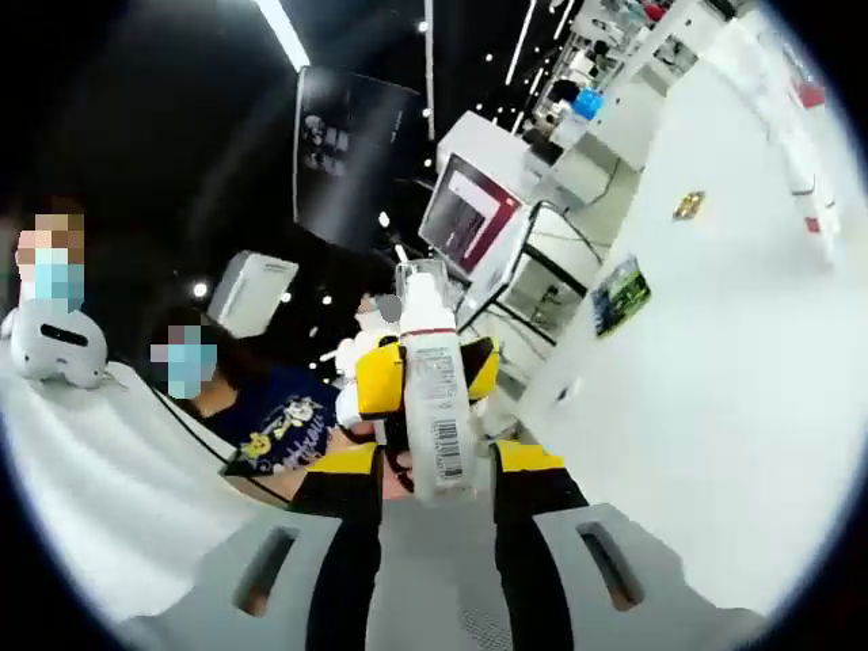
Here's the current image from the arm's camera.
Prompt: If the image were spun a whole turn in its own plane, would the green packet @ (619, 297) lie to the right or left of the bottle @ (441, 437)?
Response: right

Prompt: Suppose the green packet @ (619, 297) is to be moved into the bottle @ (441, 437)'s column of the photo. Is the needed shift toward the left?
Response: yes

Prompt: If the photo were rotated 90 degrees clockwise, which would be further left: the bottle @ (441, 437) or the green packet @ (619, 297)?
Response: the bottle

